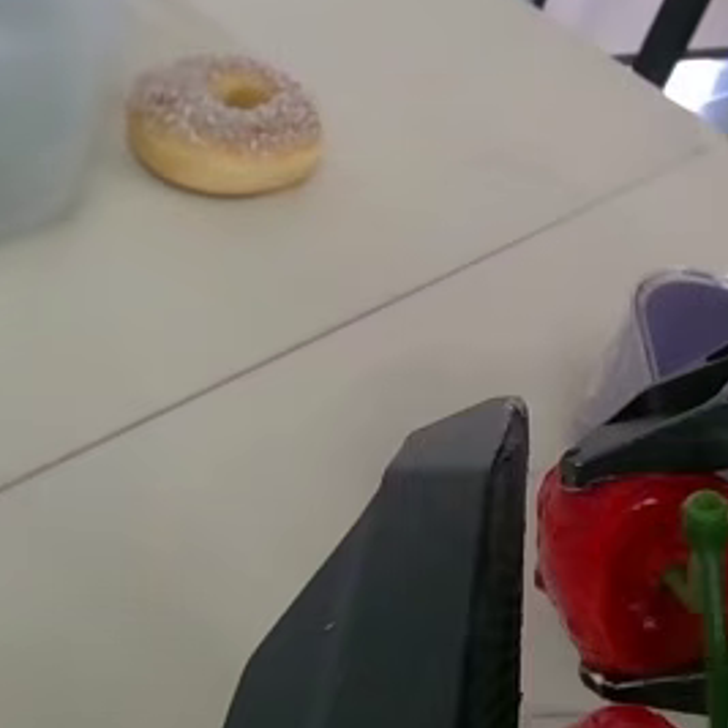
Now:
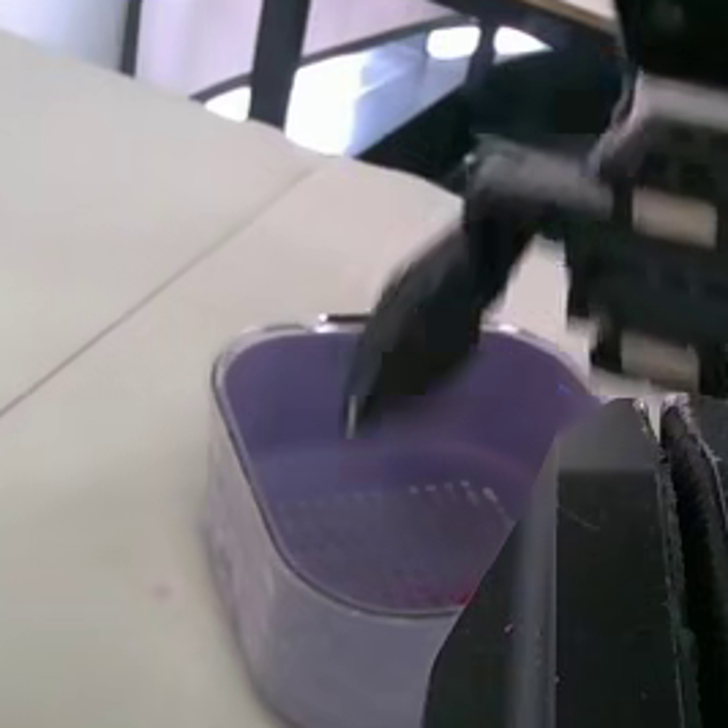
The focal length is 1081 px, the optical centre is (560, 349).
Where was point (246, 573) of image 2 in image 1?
hidden
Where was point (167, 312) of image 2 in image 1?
[571, 239]
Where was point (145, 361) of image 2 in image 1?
[548, 275]
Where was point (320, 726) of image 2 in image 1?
hidden
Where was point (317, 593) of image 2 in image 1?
hidden
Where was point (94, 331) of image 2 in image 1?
[510, 237]
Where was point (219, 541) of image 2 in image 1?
hidden
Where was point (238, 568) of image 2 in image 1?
hidden
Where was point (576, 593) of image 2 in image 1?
on the gripper
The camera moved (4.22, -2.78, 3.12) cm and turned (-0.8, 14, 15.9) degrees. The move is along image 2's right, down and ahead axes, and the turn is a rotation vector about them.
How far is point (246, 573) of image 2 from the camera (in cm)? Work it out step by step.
In image 1: hidden, so can't triangulate
Depth ≈ 32.8 cm
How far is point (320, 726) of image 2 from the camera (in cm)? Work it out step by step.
In image 1: hidden, so can't triangulate
Depth ≈ 32.3 cm
